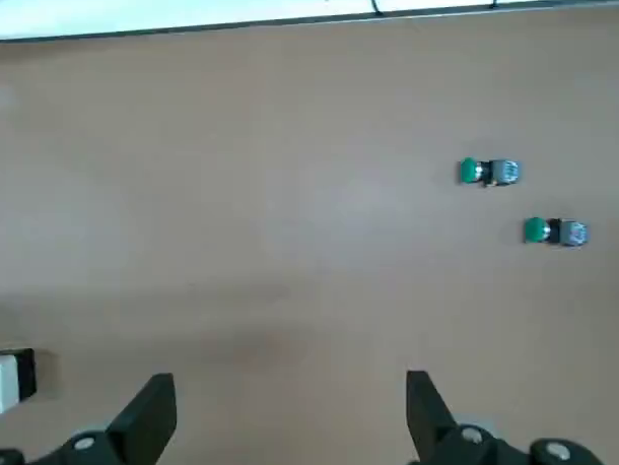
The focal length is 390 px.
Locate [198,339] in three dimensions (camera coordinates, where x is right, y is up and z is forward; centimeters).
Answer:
(-16.7, -16.2, 59.2)

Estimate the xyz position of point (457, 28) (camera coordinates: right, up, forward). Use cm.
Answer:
(22.4, 30.8, 59.0)

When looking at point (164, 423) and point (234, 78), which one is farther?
point (234, 78)

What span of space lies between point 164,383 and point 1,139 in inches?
25.81

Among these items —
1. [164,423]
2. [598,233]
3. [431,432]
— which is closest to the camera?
[431,432]

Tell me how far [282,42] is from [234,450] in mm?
621

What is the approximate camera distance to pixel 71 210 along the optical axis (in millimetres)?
596

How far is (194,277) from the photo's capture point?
23.35 inches

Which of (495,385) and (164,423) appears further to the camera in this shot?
(495,385)

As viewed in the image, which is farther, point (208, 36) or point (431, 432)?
point (208, 36)

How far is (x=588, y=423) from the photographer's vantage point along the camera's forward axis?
0.582 m

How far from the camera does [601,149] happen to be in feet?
1.921

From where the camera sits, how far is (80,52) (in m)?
0.598

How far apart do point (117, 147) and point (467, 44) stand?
1.811 feet

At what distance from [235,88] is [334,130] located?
161 millimetres

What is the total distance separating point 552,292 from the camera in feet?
1.919

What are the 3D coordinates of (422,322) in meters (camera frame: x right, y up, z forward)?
(0.171, -0.136, 0.587)

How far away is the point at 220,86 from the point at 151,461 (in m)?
0.563

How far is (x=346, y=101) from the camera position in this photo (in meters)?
0.591

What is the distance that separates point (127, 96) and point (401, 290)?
50.6 cm

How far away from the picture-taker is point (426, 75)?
23.23 inches

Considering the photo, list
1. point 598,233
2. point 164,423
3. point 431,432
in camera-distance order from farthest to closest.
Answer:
point 598,233 → point 164,423 → point 431,432

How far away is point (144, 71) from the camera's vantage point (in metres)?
0.596
